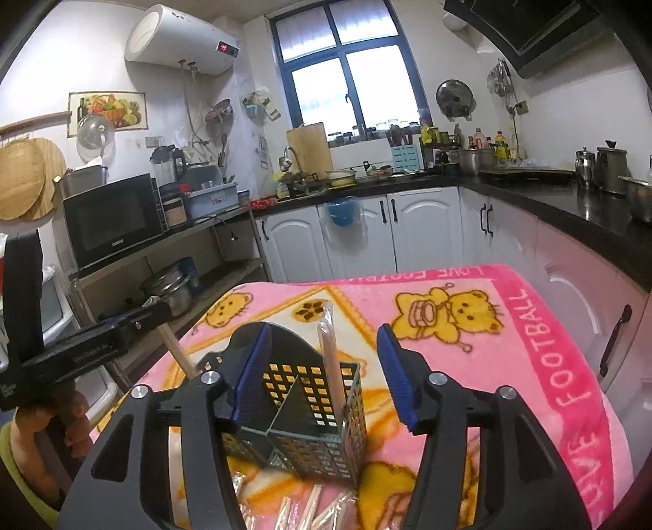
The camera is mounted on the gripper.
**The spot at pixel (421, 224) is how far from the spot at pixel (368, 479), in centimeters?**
131.4

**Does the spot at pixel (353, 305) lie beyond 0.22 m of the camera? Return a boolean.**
true

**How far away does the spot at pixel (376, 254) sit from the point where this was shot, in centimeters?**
146.2

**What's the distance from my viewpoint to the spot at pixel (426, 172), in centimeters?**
148.8

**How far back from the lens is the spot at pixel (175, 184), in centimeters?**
101.1

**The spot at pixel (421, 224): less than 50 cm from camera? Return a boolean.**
false

